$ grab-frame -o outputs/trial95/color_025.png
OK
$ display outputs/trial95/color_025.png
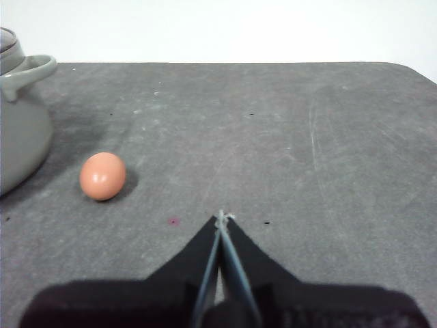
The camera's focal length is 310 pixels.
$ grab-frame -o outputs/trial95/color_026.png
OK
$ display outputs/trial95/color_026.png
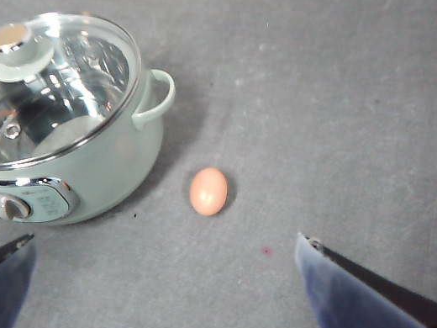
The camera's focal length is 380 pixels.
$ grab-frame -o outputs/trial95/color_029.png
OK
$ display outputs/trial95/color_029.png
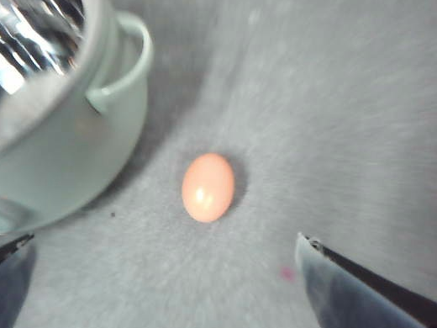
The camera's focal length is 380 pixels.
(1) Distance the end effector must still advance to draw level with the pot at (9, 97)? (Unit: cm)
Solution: About 28.6 cm
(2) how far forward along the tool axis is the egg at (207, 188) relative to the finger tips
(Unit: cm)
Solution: About 16.1 cm
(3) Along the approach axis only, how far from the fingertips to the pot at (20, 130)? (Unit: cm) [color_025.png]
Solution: About 17.9 cm
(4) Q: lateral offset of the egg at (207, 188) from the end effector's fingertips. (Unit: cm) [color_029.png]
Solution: 2.6 cm to the right
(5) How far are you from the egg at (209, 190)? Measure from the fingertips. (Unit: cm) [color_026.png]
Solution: About 28.8 cm
